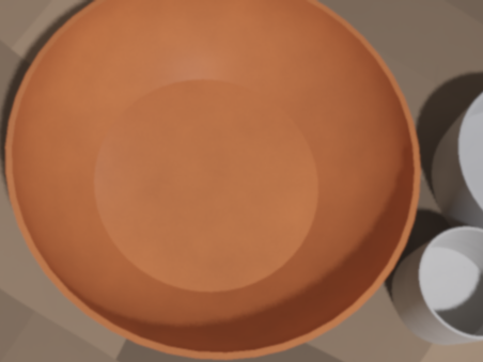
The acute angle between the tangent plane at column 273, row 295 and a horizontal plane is 42°.
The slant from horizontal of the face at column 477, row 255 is 88°.
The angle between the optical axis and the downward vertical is 21°.
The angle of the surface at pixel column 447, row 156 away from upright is 3°.
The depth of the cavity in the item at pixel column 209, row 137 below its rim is 0.043 meters.
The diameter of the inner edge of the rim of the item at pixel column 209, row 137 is 0.168 meters.
